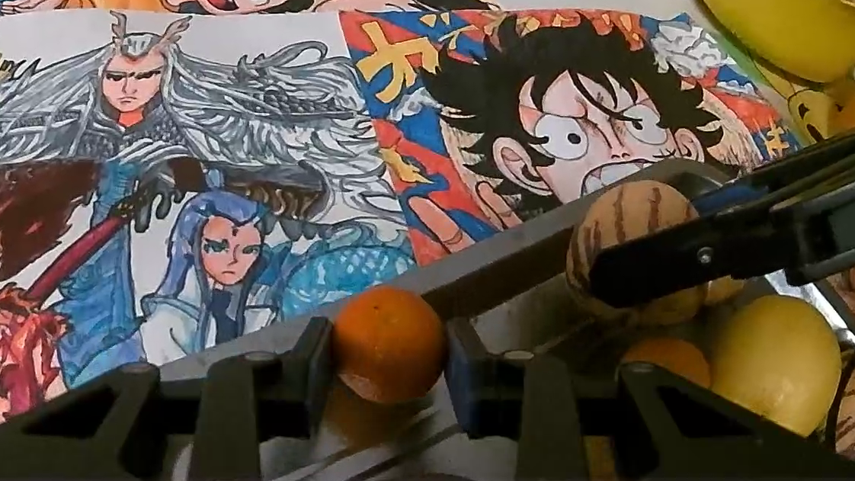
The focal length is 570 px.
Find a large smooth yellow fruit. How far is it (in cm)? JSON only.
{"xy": [776, 361], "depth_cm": 14.6}
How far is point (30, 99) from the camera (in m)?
0.221
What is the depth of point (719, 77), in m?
0.327
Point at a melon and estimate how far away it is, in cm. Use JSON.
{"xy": [632, 216], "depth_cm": 17.5}
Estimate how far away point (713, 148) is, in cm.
29.2
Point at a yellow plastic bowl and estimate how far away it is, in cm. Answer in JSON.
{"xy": [765, 11], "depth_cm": 33.6}
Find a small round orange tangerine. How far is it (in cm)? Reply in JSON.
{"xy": [389, 342], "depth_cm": 14.3}
